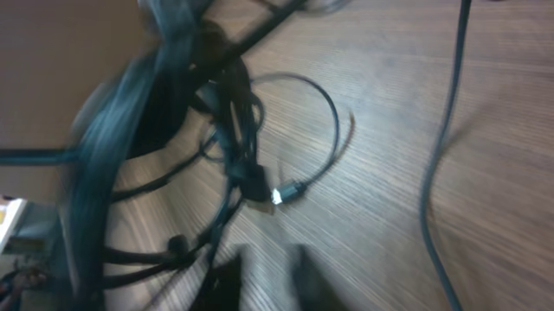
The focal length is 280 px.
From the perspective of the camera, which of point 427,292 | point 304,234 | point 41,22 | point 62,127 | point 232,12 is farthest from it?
point 62,127

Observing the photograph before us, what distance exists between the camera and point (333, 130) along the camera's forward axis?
24.0cm

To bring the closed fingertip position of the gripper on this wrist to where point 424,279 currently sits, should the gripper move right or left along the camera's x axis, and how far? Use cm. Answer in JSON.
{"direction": "right", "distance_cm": 9.0}

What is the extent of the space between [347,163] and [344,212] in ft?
0.13

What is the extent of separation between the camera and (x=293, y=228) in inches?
9.32

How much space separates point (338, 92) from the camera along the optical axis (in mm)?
249

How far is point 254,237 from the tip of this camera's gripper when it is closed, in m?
0.17

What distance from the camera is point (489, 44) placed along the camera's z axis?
7.22 inches

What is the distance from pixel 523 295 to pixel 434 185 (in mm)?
68

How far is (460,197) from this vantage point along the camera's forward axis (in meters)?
0.17

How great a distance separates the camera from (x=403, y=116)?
0.674 ft

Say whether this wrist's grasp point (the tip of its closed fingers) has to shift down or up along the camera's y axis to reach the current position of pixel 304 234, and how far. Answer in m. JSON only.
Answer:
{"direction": "down", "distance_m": 0.030}

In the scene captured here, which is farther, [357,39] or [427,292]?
[357,39]

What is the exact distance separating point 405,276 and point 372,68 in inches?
6.32

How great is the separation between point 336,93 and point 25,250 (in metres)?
2.30

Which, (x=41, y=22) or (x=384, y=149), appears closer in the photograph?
(x=384, y=149)

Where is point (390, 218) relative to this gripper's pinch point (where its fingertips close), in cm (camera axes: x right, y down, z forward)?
(7.9, 0.8, 9.5)

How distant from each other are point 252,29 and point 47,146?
56.2 centimetres

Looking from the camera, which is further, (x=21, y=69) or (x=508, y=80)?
(x=21, y=69)

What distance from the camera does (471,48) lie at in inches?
7.46

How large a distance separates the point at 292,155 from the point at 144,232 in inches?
10.16

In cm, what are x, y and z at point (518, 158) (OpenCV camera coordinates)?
(13.8, 0.2, 15.6)

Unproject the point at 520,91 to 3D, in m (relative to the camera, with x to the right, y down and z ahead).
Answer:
(0.146, -0.038, 0.165)

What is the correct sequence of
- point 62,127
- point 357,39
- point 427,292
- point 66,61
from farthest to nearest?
point 62,127, point 66,61, point 357,39, point 427,292

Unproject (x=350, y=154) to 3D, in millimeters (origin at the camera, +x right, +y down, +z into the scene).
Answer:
(60, 0, 224)

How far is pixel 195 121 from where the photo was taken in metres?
0.39

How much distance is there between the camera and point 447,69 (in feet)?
0.64
